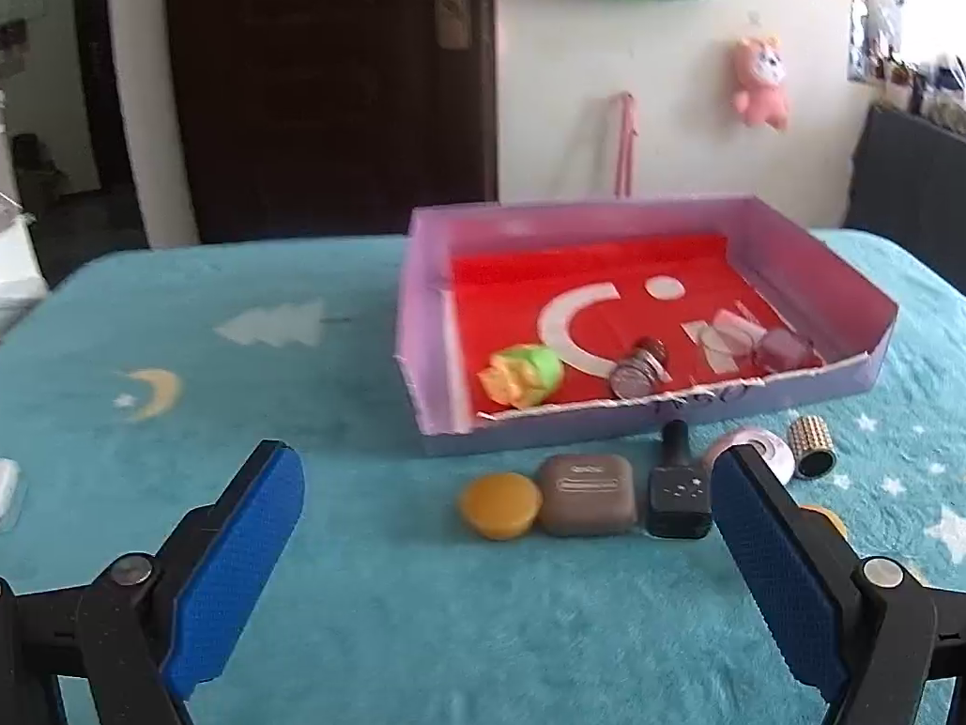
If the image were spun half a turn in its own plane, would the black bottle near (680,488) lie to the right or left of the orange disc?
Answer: left
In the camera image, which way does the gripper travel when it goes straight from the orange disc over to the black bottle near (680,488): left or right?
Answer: right
